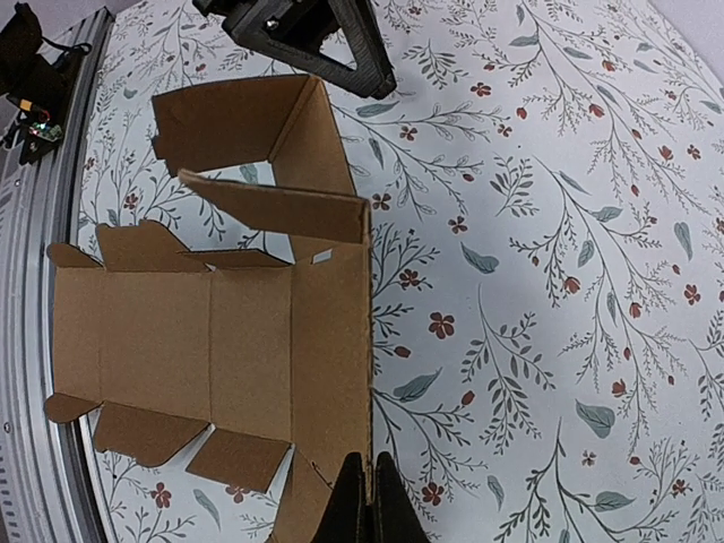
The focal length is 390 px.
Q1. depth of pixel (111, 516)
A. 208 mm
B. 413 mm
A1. A. 208 mm

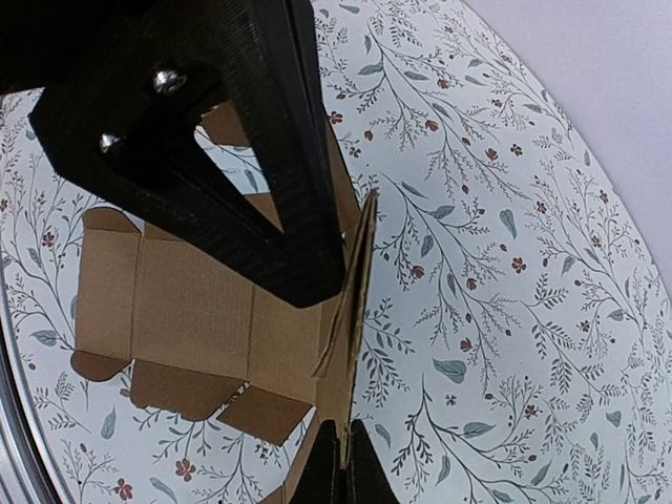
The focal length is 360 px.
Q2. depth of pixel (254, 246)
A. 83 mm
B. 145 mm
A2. A. 83 mm

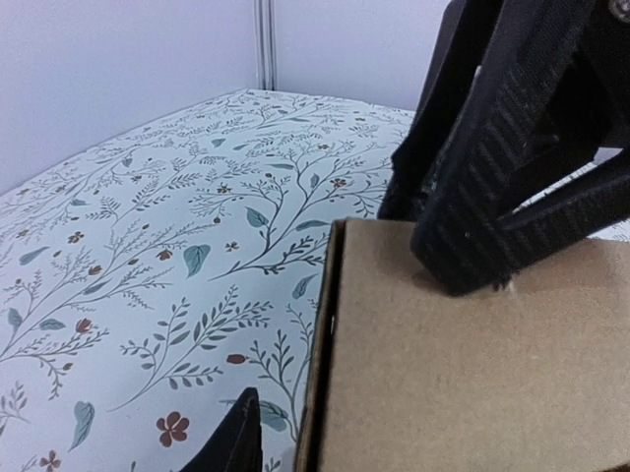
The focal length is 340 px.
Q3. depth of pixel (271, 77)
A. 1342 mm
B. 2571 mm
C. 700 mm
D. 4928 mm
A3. C. 700 mm

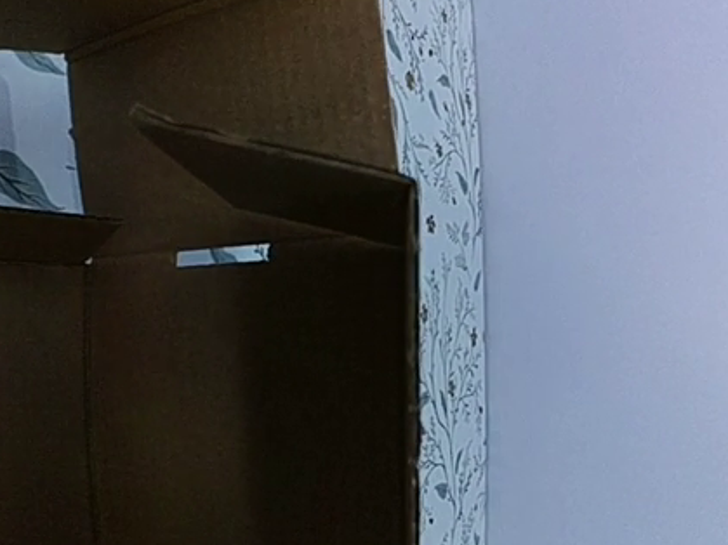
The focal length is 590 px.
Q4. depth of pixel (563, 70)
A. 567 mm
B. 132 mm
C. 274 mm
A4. A. 567 mm

